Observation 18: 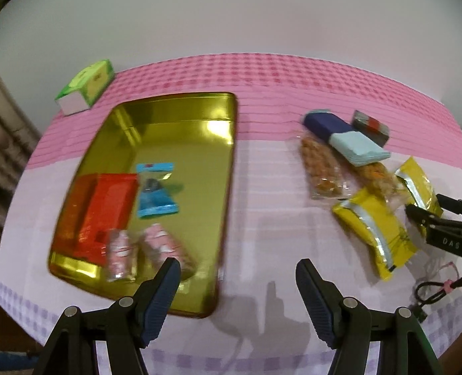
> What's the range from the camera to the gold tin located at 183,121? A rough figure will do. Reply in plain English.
In camera coordinates, the gold tin located at 183,121 has a depth of 11 inches.
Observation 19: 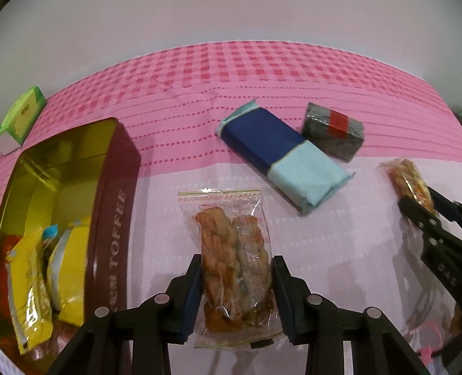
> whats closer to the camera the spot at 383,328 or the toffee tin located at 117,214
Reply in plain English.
Of the spot at 383,328 and the toffee tin located at 117,214, nearest the camera position is the spot at 383,328.
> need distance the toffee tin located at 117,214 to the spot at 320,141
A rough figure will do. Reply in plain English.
The spot at 320,141 lies at a distance from the toffee tin located at 117,214 of about 7 inches.
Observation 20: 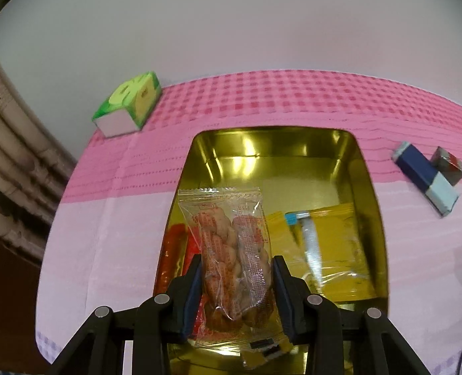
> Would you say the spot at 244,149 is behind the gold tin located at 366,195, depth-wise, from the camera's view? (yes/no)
yes
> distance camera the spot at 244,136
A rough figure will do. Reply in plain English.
The camera depth at the spot at 244,136 is 9 inches.
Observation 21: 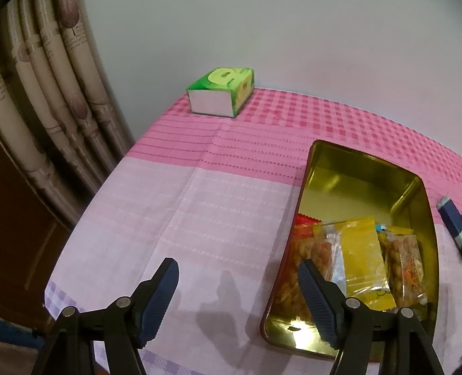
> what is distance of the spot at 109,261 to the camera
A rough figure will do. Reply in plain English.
The estimated depth of the spot at 109,261 from the camera is 8 inches.
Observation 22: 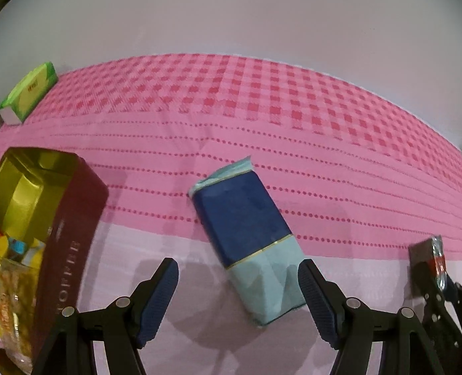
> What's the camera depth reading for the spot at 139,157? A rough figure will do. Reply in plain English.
The camera depth at the spot at 139,157 is 7 inches.
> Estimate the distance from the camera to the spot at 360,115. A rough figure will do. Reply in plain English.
Along the camera's viewing axis, the spot at 360,115 is 9 inches out.
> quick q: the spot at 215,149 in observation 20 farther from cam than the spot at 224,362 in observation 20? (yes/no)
yes
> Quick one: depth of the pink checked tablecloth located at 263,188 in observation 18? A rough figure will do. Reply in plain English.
Measured from the camera, the pink checked tablecloth located at 263,188 in observation 18 is 8 inches away.
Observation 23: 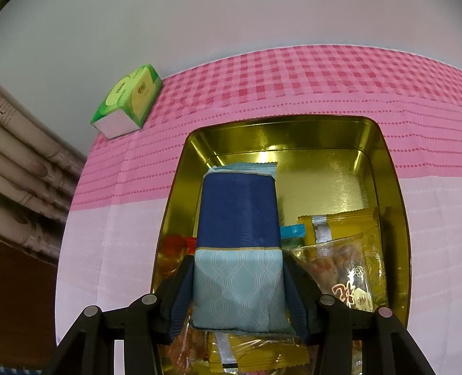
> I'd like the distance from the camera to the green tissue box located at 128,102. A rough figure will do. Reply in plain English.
Relative to the camera, the green tissue box located at 128,102 sits at a depth of 11 inches.
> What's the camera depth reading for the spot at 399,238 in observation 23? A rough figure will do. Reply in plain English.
The camera sees the spot at 399,238 in observation 23 at a depth of 4 inches.
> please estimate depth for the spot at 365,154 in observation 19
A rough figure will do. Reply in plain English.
The spot at 365,154 in observation 19 is at a depth of 7 inches.
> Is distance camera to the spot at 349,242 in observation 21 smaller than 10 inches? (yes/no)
yes
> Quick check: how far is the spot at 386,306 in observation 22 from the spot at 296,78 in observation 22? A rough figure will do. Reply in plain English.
The vector from the spot at 386,306 in observation 22 to the spot at 296,78 in observation 22 has a length of 12 inches.
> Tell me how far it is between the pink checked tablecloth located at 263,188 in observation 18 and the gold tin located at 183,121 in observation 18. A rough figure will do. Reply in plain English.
The real-world distance between the pink checked tablecloth located at 263,188 in observation 18 and the gold tin located at 183,121 in observation 18 is approximately 6 inches.
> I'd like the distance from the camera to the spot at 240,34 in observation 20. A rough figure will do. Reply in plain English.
The spot at 240,34 in observation 20 is at a depth of 13 inches.
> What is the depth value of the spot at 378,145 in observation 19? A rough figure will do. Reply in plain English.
The range from the camera to the spot at 378,145 in observation 19 is 8 inches.
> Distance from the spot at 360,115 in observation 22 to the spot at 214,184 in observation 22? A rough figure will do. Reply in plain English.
The 3D distance between the spot at 214,184 in observation 22 and the spot at 360,115 in observation 22 comes to 9 inches.
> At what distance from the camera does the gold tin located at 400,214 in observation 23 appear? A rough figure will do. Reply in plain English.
From the lens, the gold tin located at 400,214 in observation 23 is about 4 inches away.
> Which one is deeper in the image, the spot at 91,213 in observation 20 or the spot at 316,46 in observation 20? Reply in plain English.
When the spot at 316,46 in observation 20 and the spot at 91,213 in observation 20 are compared by camera distance, the farther is the spot at 316,46 in observation 20.
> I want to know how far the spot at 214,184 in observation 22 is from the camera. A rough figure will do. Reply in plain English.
From the lens, the spot at 214,184 in observation 22 is about 6 inches away.
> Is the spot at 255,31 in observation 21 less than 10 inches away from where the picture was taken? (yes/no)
no
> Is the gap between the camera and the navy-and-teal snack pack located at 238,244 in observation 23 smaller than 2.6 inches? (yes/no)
no
